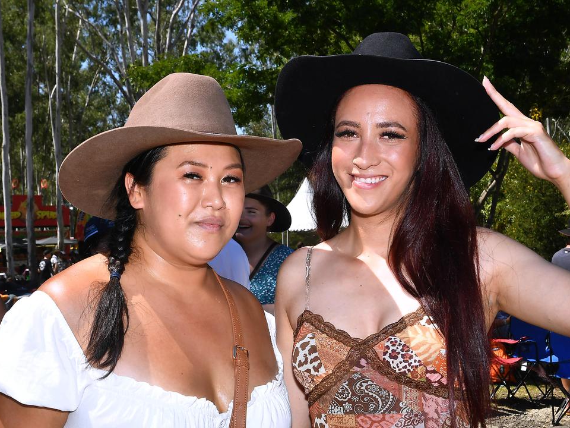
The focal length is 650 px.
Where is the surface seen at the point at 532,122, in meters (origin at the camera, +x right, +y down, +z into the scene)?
(0.79, -0.29, 2.07)

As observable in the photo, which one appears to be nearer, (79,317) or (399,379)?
(79,317)

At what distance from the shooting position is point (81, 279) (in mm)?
1911

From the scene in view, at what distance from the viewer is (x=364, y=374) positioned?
2190 millimetres

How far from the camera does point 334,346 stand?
2.26 m

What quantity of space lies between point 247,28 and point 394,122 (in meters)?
10.3

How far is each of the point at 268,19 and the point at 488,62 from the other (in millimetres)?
3962

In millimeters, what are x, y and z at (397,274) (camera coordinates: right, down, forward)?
(409, 219, 2354)

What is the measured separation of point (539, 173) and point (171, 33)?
20522 millimetres

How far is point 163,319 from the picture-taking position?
1.98 meters

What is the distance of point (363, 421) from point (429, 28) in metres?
10.1

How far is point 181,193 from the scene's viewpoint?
1952 mm

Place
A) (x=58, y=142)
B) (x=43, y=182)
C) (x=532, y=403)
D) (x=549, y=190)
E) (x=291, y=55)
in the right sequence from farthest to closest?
(x=43, y=182) > (x=58, y=142) > (x=549, y=190) > (x=291, y=55) > (x=532, y=403)

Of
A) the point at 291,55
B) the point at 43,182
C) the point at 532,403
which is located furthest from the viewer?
the point at 43,182

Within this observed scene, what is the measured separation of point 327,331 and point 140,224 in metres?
0.75

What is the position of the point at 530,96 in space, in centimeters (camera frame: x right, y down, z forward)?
(461, -220, 1219)

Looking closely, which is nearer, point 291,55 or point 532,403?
point 532,403

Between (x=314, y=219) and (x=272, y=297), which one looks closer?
(x=314, y=219)

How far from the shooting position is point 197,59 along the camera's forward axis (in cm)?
1413

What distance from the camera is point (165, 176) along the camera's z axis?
1.97m

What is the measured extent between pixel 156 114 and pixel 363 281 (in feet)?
3.22

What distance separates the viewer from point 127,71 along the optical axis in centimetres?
1613

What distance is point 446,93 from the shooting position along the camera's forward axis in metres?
2.42
